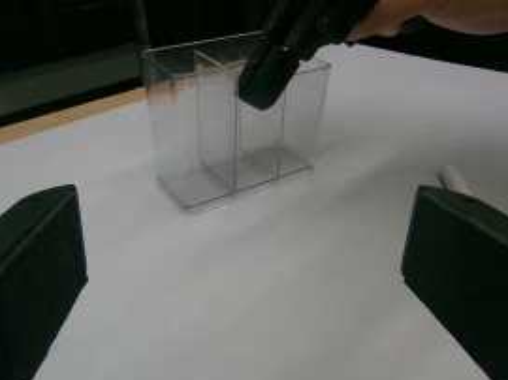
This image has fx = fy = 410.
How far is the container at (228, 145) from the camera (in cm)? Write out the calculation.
Real size ~ 13.7 cm
Opposite edges: (152, 131), (321, 103)
Apparent size = sqrt((321 - 152)**2 + (131 - 103)**2) = 171 px
Distance from the camera = focal length * real size / apparent size = 410 * 13.7 / 171 = 32.8 cm
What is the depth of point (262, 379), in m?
0.20
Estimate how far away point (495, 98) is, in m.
0.48
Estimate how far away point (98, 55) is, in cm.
179.9
